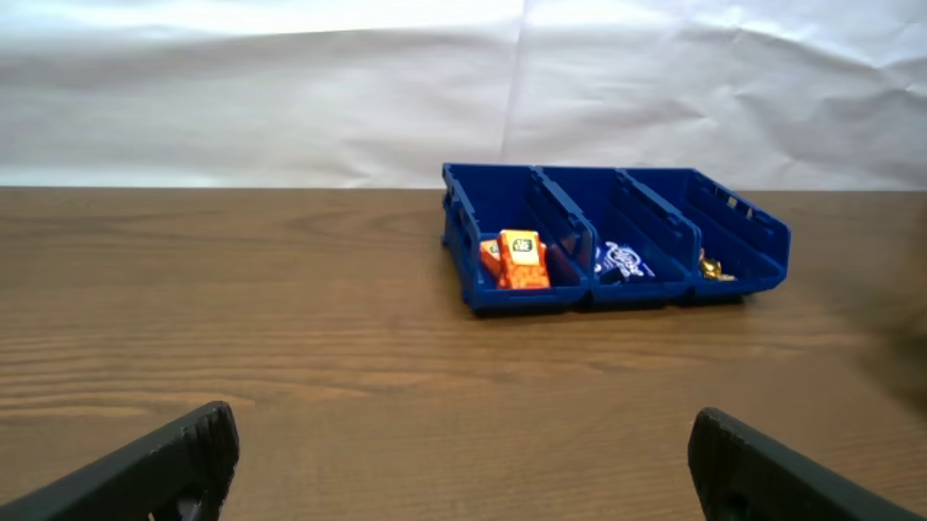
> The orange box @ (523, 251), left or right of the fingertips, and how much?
4.1 cm to the right.
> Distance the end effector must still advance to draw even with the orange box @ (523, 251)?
30.6 cm.
